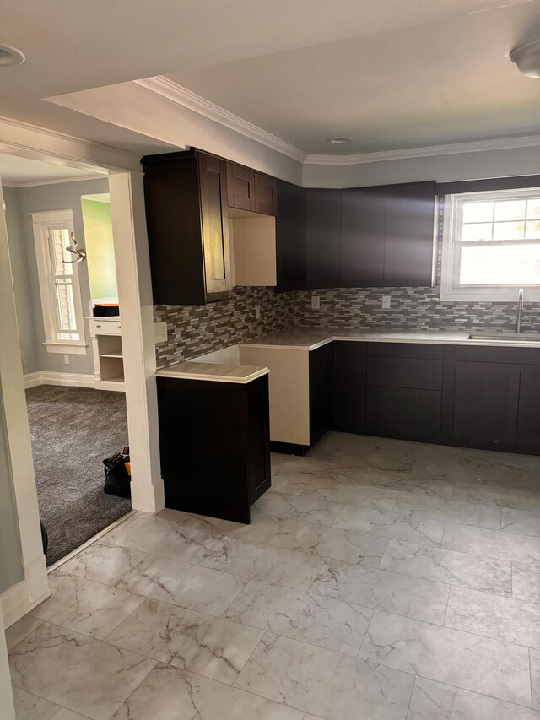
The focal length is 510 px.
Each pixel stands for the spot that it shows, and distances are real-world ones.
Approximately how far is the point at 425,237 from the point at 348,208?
73cm

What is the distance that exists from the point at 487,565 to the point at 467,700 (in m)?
0.91

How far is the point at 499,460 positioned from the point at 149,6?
3761 millimetres

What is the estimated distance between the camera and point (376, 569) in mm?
2564

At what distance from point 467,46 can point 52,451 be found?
4.08 meters

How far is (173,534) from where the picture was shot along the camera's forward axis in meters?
2.94

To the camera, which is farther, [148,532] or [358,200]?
[358,200]

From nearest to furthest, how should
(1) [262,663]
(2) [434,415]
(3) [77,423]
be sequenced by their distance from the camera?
(1) [262,663] < (2) [434,415] < (3) [77,423]

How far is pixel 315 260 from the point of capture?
4605 millimetres

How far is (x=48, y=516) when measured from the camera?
3219mm

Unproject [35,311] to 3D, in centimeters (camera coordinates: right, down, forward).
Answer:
(-302, -63, 655)

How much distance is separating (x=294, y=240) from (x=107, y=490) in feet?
8.11

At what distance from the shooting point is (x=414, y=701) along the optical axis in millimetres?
1787

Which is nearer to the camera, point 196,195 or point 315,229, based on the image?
point 196,195

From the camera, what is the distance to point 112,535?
2.96 metres

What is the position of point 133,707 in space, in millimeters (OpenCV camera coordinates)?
(-481, 1226, 1796)

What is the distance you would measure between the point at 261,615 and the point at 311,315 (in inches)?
128

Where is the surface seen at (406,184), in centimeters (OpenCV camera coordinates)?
(116, -150, 434)

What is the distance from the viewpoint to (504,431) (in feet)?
13.1

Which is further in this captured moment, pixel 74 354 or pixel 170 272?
pixel 74 354

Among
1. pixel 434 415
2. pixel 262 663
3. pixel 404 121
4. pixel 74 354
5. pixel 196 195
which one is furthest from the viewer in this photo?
pixel 74 354

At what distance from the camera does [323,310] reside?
502cm

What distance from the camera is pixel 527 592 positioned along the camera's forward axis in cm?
237
